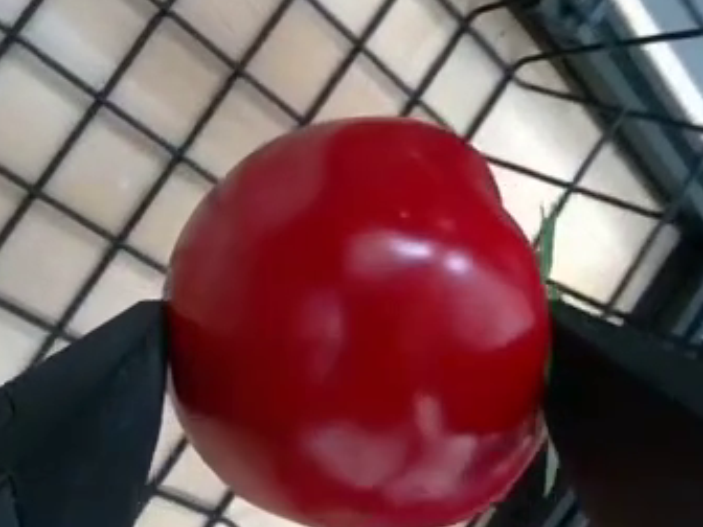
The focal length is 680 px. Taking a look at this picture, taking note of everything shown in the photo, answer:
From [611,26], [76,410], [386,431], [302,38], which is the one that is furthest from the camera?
[611,26]

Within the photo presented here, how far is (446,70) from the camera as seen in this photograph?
0.217 metres

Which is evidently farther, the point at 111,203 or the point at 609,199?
the point at 609,199

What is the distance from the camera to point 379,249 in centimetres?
8.8

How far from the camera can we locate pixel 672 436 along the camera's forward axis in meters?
0.076

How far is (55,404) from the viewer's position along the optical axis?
0.229 feet

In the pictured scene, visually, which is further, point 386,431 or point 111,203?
point 111,203

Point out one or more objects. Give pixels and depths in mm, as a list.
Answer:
- red tomato (356, 321): 88 mm

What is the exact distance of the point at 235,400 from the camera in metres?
0.094

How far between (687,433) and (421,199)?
0.040 m

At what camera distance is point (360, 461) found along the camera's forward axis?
0.093 m

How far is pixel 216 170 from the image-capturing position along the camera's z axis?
0.188 meters

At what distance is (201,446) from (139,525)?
0.392 feet

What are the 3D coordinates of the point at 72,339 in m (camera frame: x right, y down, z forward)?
(-0.075, 0.020, 0.179)

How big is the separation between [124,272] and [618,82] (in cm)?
17.0

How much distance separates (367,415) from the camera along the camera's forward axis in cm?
9.0

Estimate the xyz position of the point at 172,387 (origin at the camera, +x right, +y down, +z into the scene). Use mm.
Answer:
(-27, 19, 103)

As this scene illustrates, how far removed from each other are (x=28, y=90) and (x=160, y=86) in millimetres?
33
